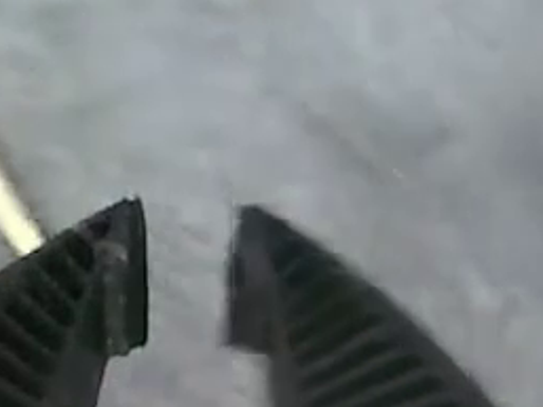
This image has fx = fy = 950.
Answer this for the image: pixel 539,66 closer to the camera than pixel 385,321?
No
Answer this for the image: pixel 174,17 closer to the camera than pixel 541,216?
Yes
Answer this for the image: pixel 284,93 closer to the camera than pixel 172,389?
Yes
